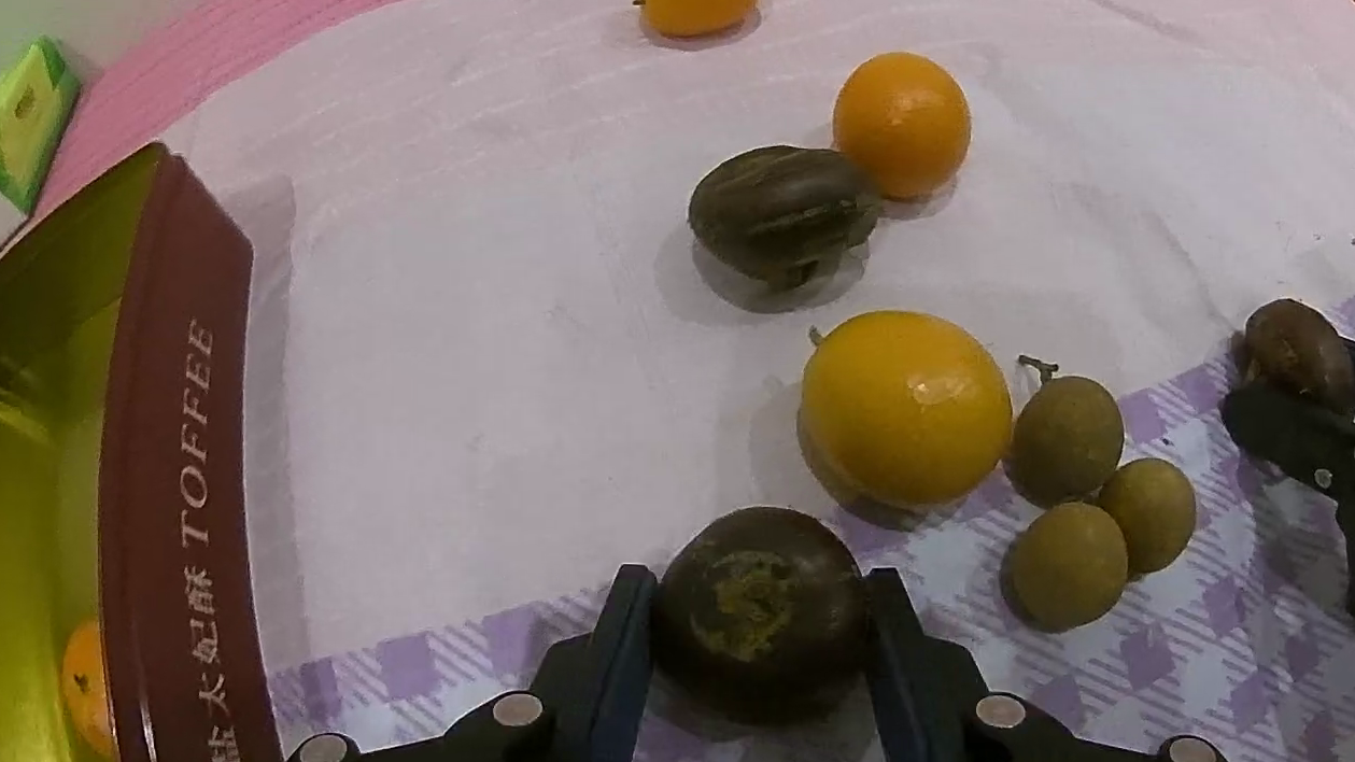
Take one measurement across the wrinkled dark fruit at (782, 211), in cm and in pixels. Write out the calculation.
Real size ≈ 3.6 cm
Opposite edges: (724, 265), (844, 154)
Apparent size = √((844 − 724)² + (265 − 154)²) = 163 px
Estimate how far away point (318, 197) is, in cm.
16.7
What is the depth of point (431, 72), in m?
0.190
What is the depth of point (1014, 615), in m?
0.127
